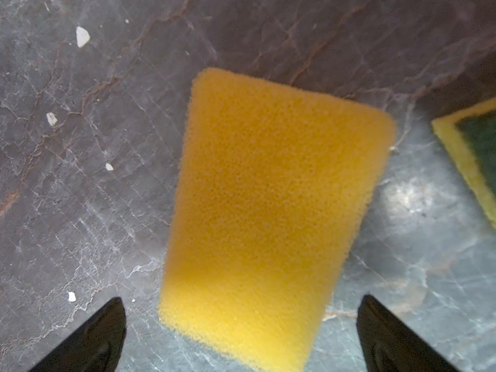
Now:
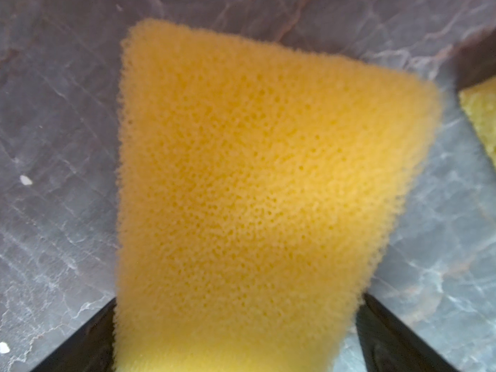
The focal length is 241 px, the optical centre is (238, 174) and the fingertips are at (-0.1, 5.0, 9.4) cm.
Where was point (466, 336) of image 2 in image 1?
[451, 331]
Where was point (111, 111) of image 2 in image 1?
[174, 121]
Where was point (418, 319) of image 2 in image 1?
[406, 309]
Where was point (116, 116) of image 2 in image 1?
[182, 124]
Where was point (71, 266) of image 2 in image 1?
[131, 235]
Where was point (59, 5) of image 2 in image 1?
[149, 50]
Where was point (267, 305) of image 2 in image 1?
[272, 266]
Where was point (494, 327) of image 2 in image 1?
[476, 326]
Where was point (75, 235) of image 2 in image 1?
[137, 210]
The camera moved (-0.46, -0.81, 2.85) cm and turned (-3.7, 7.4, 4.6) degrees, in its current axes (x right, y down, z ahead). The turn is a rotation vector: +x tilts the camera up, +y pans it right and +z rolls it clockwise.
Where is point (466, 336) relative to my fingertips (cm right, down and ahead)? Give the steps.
Match in image 1: (451, 331)
Lens distortion: small
With the camera's turn undone = (451, 331) rotated by (3.7, -7.4, -4.6) degrees = (404, 282)
Parallax in x = 404 − 466 = -62 px
Pixels from centre = 404 − 238 = 166 px
Depth = (focal length × move right − pixels from centre × move ahead) ÷ parallax = (241 × (-0.46) − 166 × 2.85) ÷ (-62) = (-110.86 − 473.1) ÷ (-62) = -583.96 ÷ (-62) = 9.4 cm
Right of the camera ≈ 9.0 cm
Down from the camera ≈ 6.0 cm
From the fingertips = (right, down, depth) − fingertips = (9.0, 6.0, 9.4) − (-0.1, 5.0, 9.4) = (9.1, 1.0, 0.0) cm
Between the fingers? no
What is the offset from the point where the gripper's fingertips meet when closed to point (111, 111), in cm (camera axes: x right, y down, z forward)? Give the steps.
Match in image 1: (174, 121)
Lens distortion: small
With the camera's turn undone = (174, 121) rotated by (3.7, -7.4, -4.6) degrees = (133, 109)
Parallax in x = 133 − 111 = 22 px
Pixels from centre = 133 − 238 = -105 px
Depth = (focal length × move right − pixels from centre × move ahead) ÷ parallax = (241 × (-0.46) − (-105) × 2.85) ÷ 22 = (-110.86 − (-299.25)) ÷ 22 = 188.39 ÷ 22 = 8.6 cm
Right of the camera = (x − centre x) × depth ÷ focal length = (111 − 238) × 8.6 ÷ 241 = -4.5 cm
Down from the camera = (y − centre y) × depth ÷ focal length = (111 − 174) × 8.6 ÷ 241 = -2.2 cm
From the fingertips = (right, down, depth) − fingertips = (-4.5, -2.2, 8.6) − (-0.1, 5.0, 9.4) = (-4.4, -7.2, -0.8) cm
Between the fingers? no
